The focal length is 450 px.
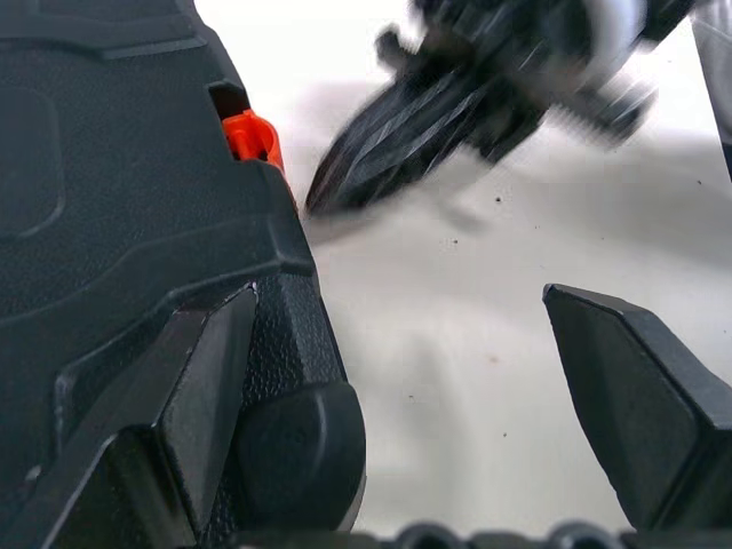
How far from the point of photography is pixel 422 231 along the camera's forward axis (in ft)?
0.619

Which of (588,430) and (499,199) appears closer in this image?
(588,430)

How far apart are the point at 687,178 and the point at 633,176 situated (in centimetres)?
3.2

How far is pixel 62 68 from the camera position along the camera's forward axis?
0.141 meters

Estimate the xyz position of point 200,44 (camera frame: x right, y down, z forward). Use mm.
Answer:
(-57, -81, 156)

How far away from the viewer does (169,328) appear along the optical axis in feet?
0.245

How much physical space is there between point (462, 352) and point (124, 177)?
120 mm

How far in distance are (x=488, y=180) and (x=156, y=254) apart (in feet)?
0.507

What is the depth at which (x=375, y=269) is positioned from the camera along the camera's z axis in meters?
0.175

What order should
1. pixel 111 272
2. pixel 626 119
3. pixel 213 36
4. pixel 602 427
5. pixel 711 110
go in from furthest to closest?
1. pixel 711 110
2. pixel 213 36
3. pixel 626 119
4. pixel 111 272
5. pixel 602 427

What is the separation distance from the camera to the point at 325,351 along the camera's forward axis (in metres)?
0.106

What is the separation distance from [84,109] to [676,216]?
247 mm

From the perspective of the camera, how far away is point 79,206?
11.6 centimetres

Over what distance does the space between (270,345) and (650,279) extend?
168 millimetres

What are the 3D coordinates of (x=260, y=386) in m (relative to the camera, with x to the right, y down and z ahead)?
(-0.023, 0.024, 0.098)

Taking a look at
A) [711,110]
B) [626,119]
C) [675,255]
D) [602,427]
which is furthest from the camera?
[711,110]

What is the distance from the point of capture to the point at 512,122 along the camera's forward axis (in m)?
0.161

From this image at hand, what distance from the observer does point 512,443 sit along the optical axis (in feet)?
0.476

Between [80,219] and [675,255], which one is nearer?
[80,219]

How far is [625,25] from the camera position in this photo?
0.139 meters

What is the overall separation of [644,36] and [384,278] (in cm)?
12.2

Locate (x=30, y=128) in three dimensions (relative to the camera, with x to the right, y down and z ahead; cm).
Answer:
(-9.4, -4.2, 12.7)

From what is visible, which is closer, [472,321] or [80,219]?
[80,219]
